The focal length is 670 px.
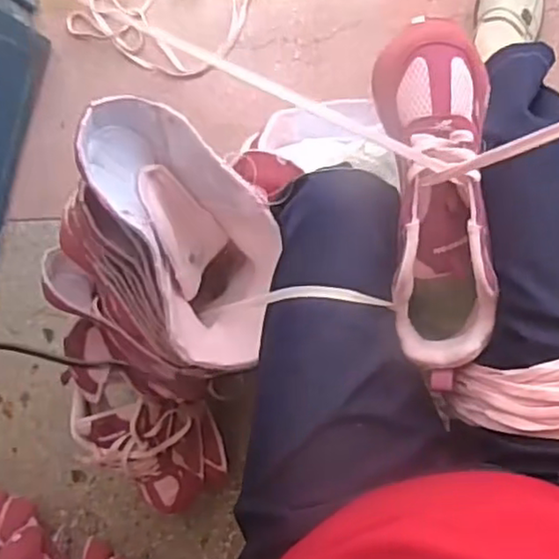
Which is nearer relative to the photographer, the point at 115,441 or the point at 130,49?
the point at 115,441

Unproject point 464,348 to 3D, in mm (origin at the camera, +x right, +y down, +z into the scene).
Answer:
(147, 54, 515)

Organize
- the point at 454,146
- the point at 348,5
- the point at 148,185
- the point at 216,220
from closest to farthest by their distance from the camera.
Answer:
the point at 454,146 < the point at 148,185 < the point at 216,220 < the point at 348,5

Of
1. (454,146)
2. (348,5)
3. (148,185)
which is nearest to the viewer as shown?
(454,146)

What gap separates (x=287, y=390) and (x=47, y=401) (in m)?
0.664

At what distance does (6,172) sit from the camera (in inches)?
42.49

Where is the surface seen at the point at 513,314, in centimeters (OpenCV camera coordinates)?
(18.0, 2.7, 49.6)

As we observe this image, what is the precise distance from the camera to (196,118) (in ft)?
3.524

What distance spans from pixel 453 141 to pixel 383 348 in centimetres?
16.6

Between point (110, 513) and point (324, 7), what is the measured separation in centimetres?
84.0

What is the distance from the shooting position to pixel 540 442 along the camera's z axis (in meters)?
0.462

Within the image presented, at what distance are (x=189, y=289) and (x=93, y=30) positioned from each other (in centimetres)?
64.4

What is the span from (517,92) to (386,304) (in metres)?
0.219

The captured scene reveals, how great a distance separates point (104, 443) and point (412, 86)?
1.940 feet

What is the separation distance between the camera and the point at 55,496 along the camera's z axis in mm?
1093

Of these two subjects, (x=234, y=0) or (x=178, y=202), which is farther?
(x=234, y=0)

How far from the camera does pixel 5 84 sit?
1.020m

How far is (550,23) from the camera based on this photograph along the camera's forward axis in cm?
91.5

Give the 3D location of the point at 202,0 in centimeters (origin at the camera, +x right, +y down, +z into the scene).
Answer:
(-11.2, -42.4, 107.0)

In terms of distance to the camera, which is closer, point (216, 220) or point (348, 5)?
point (216, 220)

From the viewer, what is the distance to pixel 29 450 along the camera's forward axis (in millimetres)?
1102

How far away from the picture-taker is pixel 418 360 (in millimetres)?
511

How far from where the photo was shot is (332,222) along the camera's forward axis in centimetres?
53.8
